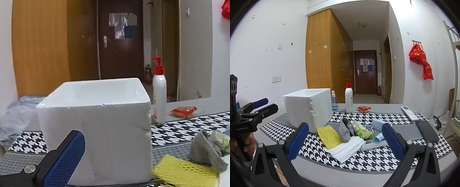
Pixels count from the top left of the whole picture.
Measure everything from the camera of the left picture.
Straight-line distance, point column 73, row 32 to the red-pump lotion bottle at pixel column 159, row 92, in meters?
1.421 meters
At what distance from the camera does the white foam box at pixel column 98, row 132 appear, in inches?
10.2 inches
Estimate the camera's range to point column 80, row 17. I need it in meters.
1.929 meters
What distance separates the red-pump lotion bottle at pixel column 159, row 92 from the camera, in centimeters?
48.5 centimeters
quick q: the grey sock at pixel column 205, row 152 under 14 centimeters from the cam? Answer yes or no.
no
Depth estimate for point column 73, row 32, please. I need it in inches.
65.0 inches
